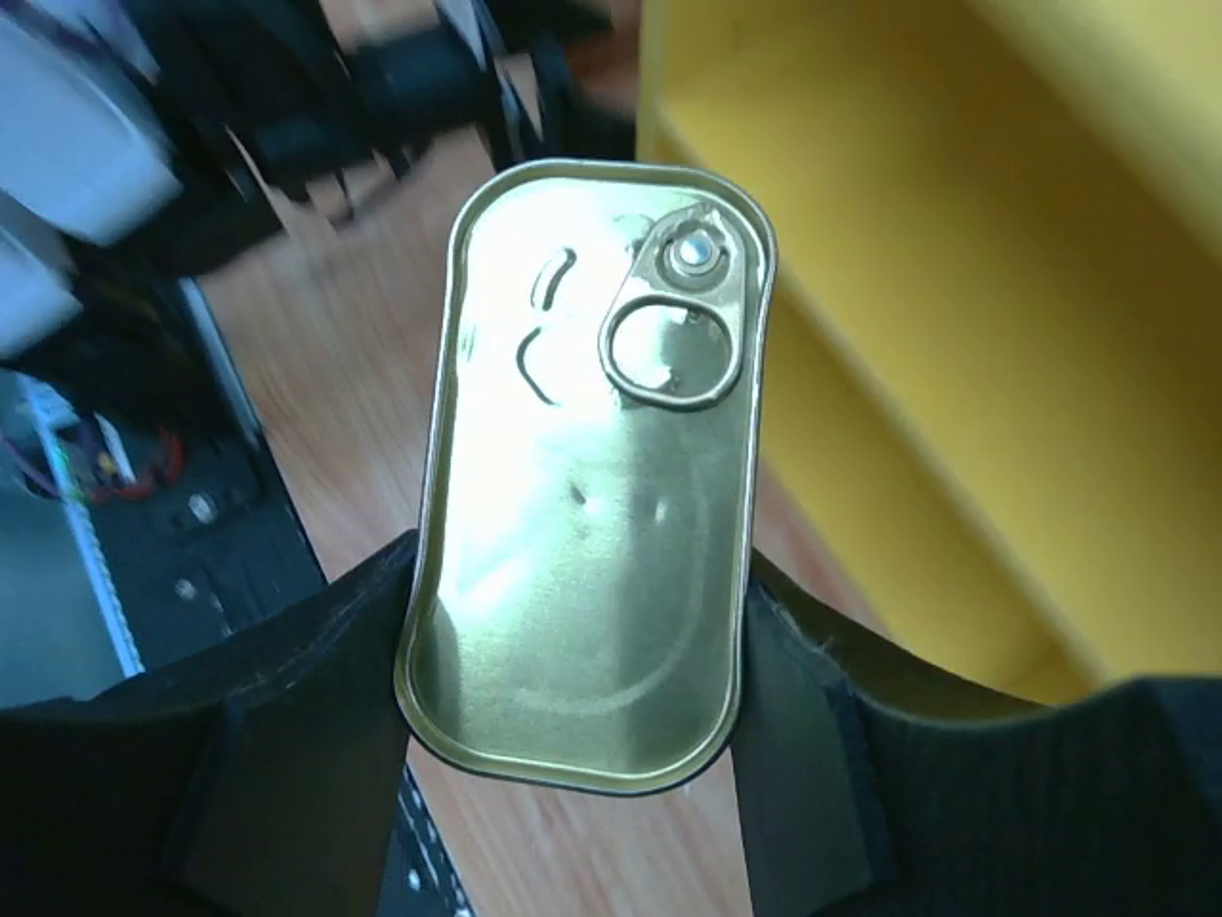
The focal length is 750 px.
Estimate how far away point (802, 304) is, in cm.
29.9
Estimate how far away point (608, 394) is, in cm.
12.2
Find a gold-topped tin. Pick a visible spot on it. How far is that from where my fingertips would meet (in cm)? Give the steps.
Where the fingertips would meet: at (573, 551), depth ≈ 14.9 cm
Gold-topped tin: at (590, 478), depth ≈ 11.9 cm
Ahead = object depth − fingertip depth = 11.9 − 14.9 = -3.0 cm
Right of the fingertips ≈ 0.4 cm
Down from the fingertips ≈ -1.5 cm
Total distance = √(ahead² + right² + down²) = √((-3.0)² + 0.4² + (-1.5)²) = 3.4 cm
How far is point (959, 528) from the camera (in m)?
0.449
